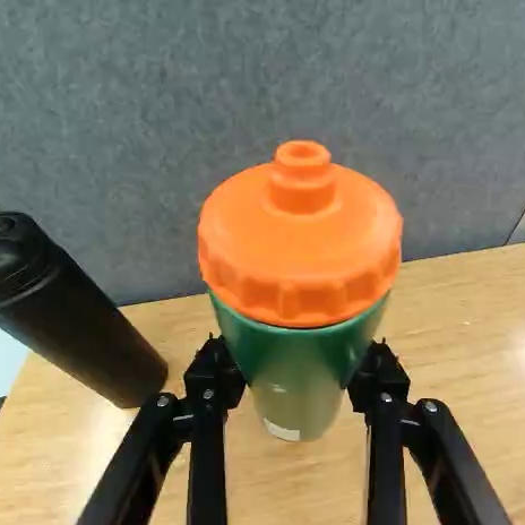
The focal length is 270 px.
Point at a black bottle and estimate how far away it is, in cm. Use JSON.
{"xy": [16, 277], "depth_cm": 18.4}
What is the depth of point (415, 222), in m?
0.47
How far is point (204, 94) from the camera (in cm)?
29.5
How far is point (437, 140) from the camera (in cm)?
37.6
